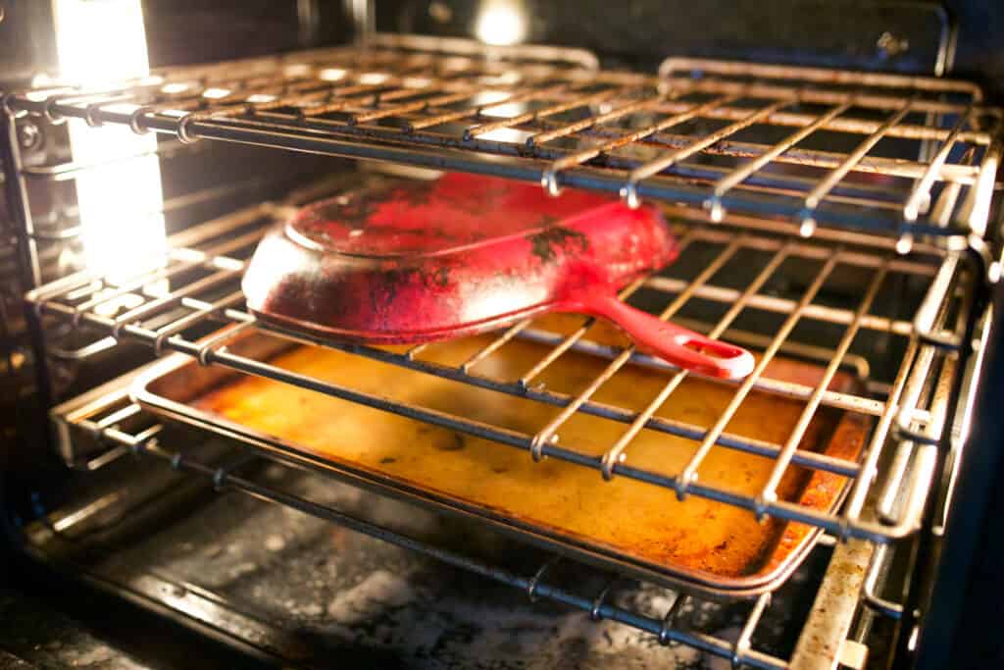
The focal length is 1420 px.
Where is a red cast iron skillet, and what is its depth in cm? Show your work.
Position in the image: (468, 266)
Endpoints: (255, 254), (749, 354)
Apparent size = sqrt((749 - 255)^2 + (354 - 254)^2) = 504 px
Physical size ≈ 32.6 cm
Depth = focal length * physical size / apparent size = 1420 * 32.6 / 504 = 91.8 cm
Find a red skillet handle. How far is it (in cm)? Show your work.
Position in the image: (671, 338)
Endpoints: (577, 298), (749, 373)
Apparent size = sqrt((749 - 577)^2 + (373 - 298)^2) = 188 px
Physical size ≈ 11.6 cm
Depth = focal length * physical size / apparent size = 1420 * 11.6 / 188 = 87.6 cm
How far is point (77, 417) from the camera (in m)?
0.969
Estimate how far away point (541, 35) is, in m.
1.147
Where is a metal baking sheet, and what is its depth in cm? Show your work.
Position in the image: (510, 471)
Endpoints: (138, 381), (831, 506)
Apparent size = sqrt((831 - 138)^2 + (506 - 381)^2) = 704 px
Physical size ≈ 45.9 cm
Depth = focal length * physical size / apparent size = 1420 * 45.9 / 704 = 92.6 cm
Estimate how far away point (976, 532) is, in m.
0.710
